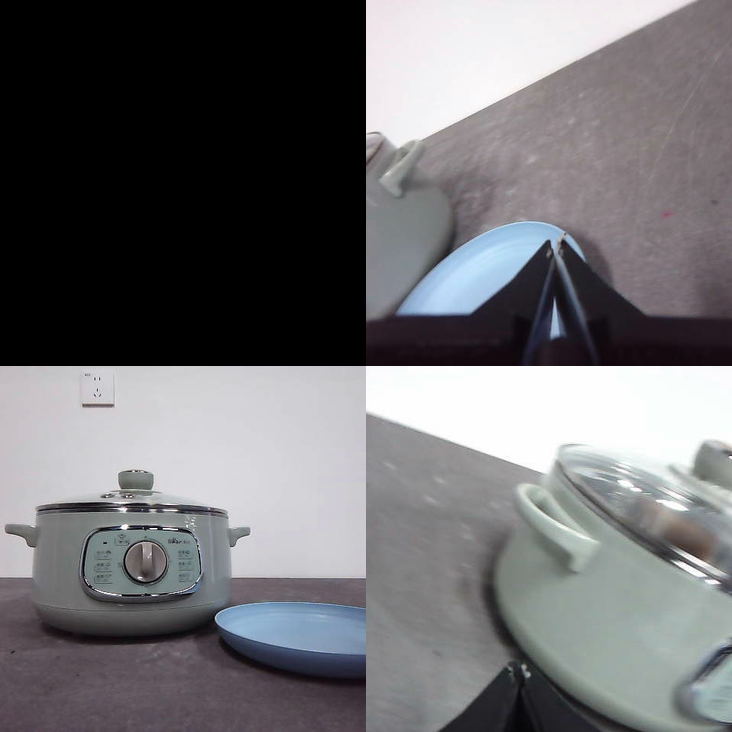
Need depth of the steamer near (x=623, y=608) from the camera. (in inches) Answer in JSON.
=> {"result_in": 10.2}
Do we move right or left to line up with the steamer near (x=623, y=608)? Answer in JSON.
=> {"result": "right"}
